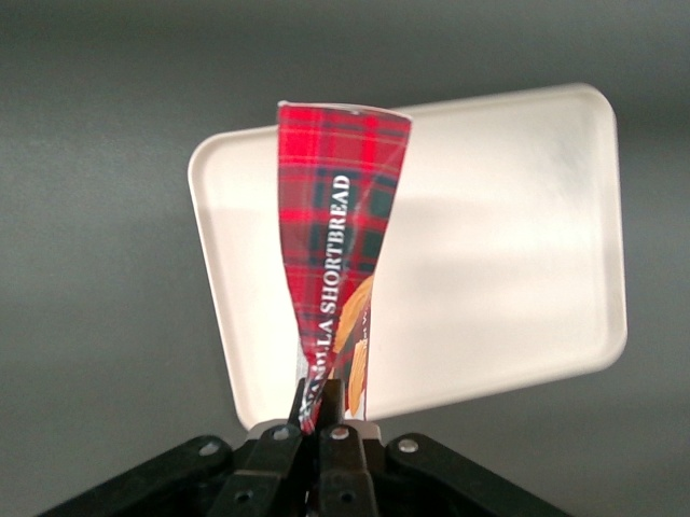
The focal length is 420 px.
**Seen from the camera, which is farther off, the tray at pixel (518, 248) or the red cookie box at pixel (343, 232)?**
the tray

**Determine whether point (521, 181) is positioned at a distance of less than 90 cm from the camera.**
yes

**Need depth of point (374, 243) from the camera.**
13.0 cm

